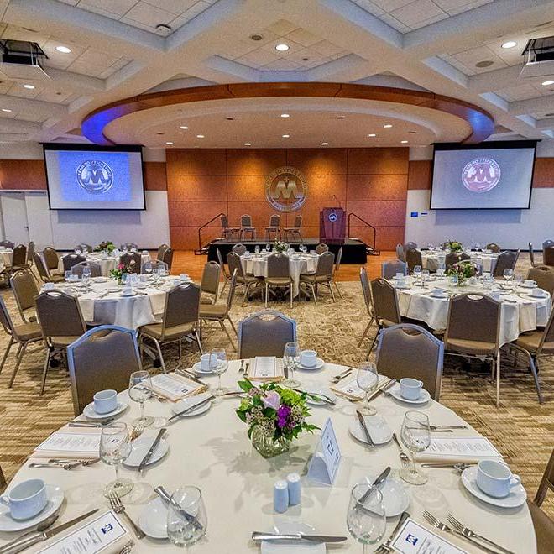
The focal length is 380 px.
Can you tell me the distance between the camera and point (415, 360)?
235cm

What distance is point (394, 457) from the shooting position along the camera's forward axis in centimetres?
147

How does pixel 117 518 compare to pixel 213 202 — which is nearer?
pixel 117 518

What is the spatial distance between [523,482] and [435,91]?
7017 millimetres

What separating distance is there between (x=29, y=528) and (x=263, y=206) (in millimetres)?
13381

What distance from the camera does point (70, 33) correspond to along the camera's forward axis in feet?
15.7

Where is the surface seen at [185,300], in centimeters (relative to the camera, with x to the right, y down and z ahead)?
(-97, 25, 404)

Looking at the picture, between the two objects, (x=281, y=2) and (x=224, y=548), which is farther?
(x=281, y=2)

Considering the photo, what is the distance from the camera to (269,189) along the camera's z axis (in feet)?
45.8

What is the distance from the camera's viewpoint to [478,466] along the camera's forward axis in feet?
4.34

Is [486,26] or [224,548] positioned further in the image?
[486,26]

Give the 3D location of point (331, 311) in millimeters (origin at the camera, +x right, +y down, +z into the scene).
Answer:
(928, 597, 6527)

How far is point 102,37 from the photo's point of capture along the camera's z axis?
487cm

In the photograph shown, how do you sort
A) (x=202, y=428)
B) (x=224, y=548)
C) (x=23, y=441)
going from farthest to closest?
(x=23, y=441), (x=202, y=428), (x=224, y=548)

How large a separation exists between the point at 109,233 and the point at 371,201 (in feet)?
32.1

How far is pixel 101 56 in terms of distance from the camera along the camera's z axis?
6.07m

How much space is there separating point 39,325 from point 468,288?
15.6ft

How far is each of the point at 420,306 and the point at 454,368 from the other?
804 mm

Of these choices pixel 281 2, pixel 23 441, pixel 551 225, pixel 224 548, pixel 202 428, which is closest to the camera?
pixel 224 548

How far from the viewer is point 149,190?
46.1 ft

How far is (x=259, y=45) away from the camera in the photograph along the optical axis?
5746 mm

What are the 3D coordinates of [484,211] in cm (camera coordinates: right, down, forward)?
(750, -238, 1373)

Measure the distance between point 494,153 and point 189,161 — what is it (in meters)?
10.7
